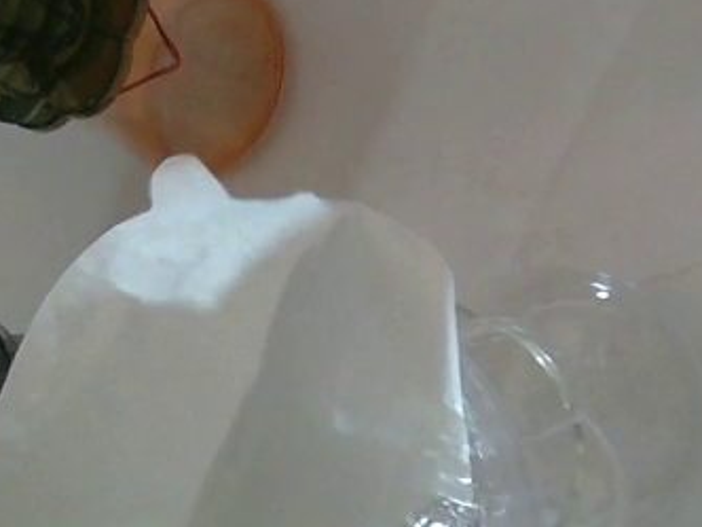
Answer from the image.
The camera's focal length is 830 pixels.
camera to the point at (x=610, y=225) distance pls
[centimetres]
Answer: Estimated at 32.2 cm.
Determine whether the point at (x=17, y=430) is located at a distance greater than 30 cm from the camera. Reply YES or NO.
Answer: NO
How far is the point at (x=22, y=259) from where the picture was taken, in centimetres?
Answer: Roughly 50.8 cm from the viewpoint.
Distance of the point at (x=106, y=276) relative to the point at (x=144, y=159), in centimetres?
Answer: Roughly 30.7 cm.
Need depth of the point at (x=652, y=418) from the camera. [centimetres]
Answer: About 30.7 cm from the camera.
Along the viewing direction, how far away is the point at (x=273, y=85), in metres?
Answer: Somewhere near 0.410 m.
